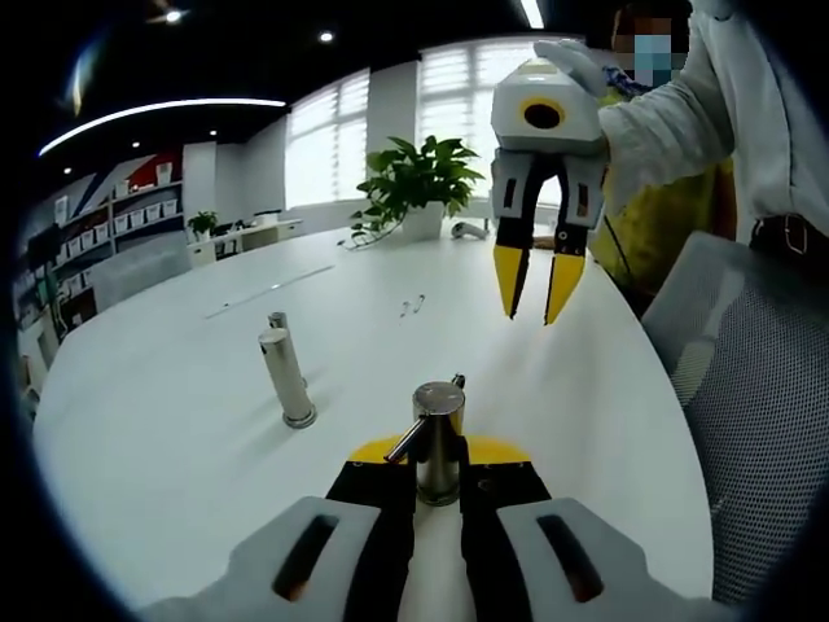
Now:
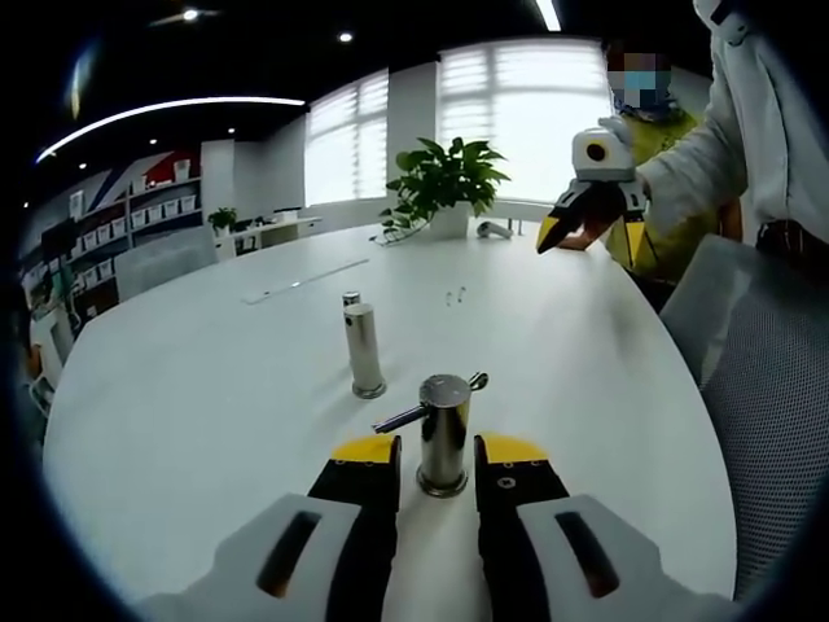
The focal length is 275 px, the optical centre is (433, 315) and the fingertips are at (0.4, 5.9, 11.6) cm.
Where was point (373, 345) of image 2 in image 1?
[295, 370]
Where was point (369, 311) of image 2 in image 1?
[284, 338]
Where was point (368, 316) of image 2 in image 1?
[285, 342]
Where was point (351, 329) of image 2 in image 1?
[268, 354]
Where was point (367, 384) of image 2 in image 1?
[293, 412]
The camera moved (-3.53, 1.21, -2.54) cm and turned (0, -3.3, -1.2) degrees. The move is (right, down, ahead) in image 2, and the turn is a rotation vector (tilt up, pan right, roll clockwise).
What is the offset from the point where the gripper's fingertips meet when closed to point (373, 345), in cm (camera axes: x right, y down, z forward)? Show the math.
In image 1: (295, 370)
Lens distortion: too large to triangulate
Depth ≈ 17.7 cm
Right of the camera ≈ -4.0 cm
Down from the camera ≈ 2.0 cm
From the fingertips = (right, down, depth) − fingertips = (-4.0, 2.0, 17.7) − (0.4, 5.9, 11.6) = (-4.4, -3.9, 6.1) cm
Between the fingers? no
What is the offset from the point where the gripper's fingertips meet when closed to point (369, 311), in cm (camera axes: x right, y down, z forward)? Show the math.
In image 1: (284, 338)
Lens distortion: too large to triangulate
Depth ≈ 16.8 cm
Right of the camera = (x − centre x) × depth / focal length = (369 − 433) × 16.8 / 275 = -3.9 cm
Down from the camera = (y − centre y) × depth / focal length = (311 − 315) × 16.8 / 275 = -0.2 cm
From the fingertips = (right, down, depth) − fingertips = (-3.9, -0.2, 16.8) − (0.4, 5.9, 11.6) = (-4.3, -6.1, 5.2) cm
Between the fingers? no
